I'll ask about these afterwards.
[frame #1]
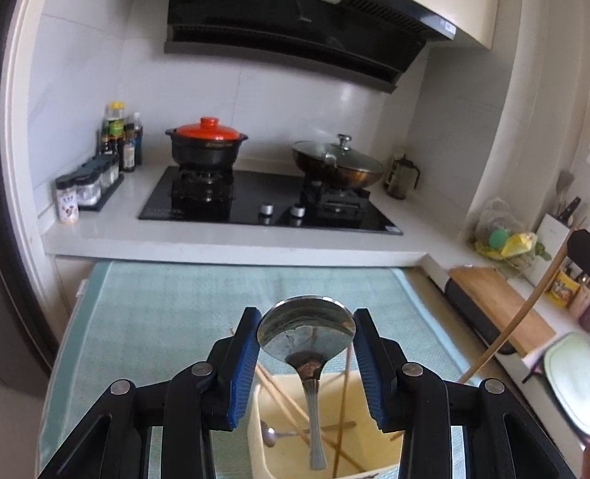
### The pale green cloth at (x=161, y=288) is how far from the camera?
Looks like 51.3 cm.

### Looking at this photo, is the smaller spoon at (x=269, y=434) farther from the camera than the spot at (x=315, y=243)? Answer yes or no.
no

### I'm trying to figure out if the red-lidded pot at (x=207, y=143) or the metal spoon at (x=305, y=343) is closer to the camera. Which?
The nearer one is the metal spoon.

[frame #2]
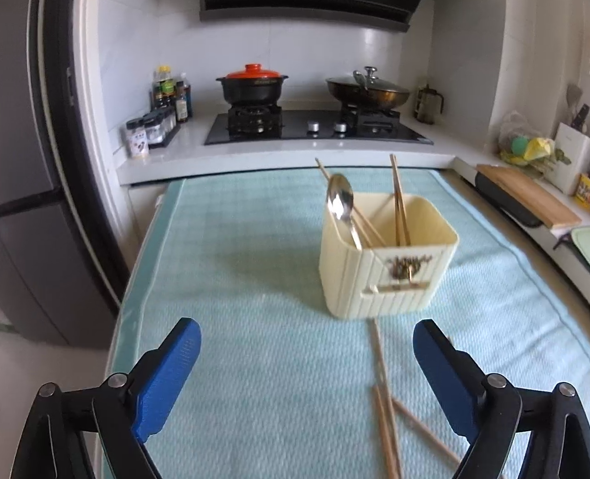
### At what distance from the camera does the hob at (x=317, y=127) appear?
That's 81.5 cm.

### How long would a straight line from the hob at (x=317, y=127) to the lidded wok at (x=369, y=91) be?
Around 22.0 cm.

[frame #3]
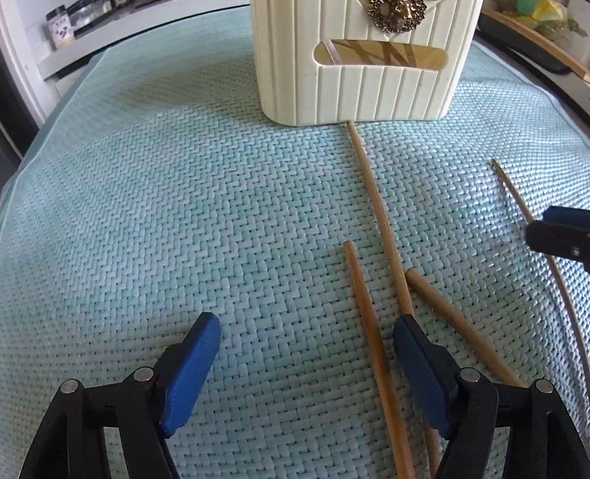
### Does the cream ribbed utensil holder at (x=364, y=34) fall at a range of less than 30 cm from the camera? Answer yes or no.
yes

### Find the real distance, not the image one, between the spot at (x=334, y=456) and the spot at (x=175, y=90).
31.1 cm

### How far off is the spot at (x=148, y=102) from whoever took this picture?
22.9 cm from the camera.

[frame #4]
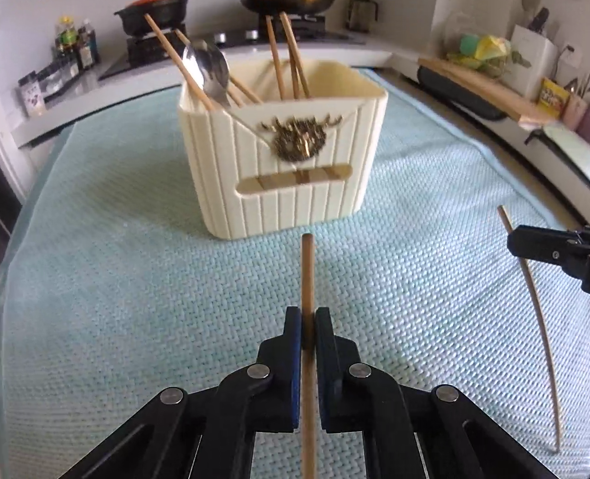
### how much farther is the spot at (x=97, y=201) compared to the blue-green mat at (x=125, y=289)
7.1 cm behind.

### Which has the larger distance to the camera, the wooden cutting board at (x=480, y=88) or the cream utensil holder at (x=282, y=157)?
The wooden cutting board is more distant.

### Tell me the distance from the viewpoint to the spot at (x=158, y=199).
I'd say 28.8 cm.

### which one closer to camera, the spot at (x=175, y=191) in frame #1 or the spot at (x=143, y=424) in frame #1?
The spot at (x=143, y=424) in frame #1 is the nearer one.

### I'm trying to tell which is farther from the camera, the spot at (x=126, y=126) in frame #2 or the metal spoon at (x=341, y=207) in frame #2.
the spot at (x=126, y=126) in frame #2

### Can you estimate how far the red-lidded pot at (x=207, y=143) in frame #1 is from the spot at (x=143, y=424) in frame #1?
Straight line: 72.8 cm.

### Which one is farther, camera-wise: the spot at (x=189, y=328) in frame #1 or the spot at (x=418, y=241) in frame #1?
The spot at (x=418, y=241) in frame #1, it's more distant.

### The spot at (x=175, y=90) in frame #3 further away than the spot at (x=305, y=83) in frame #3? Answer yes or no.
yes

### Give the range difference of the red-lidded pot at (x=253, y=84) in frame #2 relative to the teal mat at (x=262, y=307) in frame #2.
The red-lidded pot at (x=253, y=84) in frame #2 is 41.3 cm farther back.

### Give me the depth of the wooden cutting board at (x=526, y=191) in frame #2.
Roughly 56.2 cm.

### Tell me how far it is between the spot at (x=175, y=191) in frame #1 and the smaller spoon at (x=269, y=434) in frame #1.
Around 67.0 cm.

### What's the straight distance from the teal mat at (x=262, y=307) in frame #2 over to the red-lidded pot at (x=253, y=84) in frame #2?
Close to 72.2 cm.

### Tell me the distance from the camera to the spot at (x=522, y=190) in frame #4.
The depth is 33.7 cm.

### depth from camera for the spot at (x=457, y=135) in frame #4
It's roughly 42.8 cm from the lens.

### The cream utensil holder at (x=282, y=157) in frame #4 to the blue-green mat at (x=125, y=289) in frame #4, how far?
approx 17.5 cm

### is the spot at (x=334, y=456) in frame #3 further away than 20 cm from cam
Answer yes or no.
no

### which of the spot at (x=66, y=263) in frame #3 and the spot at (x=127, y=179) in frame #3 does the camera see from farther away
The spot at (x=127, y=179) in frame #3 is the farther one.

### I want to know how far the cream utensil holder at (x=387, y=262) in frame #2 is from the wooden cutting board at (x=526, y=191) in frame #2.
~60.4 cm

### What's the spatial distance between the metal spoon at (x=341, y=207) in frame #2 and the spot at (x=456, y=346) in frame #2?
Just about 25.0 cm.

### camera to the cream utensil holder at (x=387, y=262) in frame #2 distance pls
Depth: 30.2 cm.

